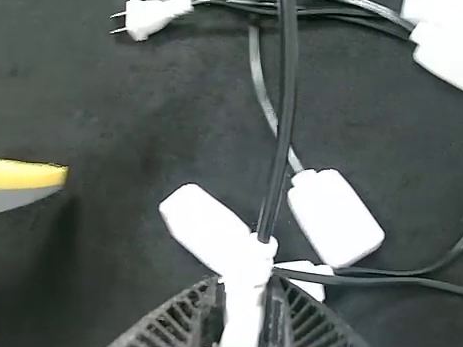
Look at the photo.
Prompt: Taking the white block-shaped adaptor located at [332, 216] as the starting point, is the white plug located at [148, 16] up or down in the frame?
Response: up

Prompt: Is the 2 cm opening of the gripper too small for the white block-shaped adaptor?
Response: yes

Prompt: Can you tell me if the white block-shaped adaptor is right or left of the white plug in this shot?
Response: right

